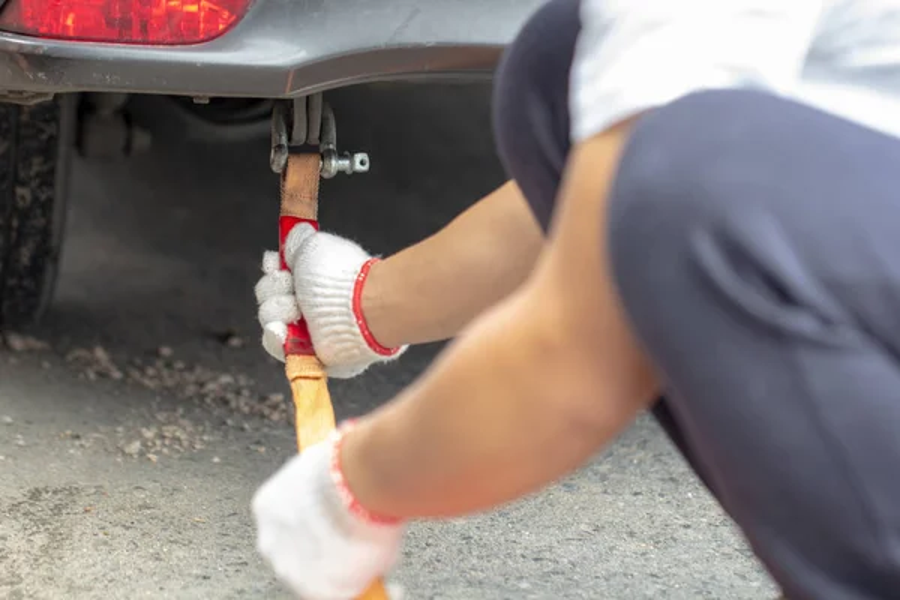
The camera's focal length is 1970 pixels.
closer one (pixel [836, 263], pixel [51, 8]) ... pixel [836, 263]
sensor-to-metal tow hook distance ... 1.6 m
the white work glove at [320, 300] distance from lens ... 1.5 m
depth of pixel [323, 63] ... 1.6 m
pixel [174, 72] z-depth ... 1.5 m
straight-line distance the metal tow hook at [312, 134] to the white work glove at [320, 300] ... 0.2 m
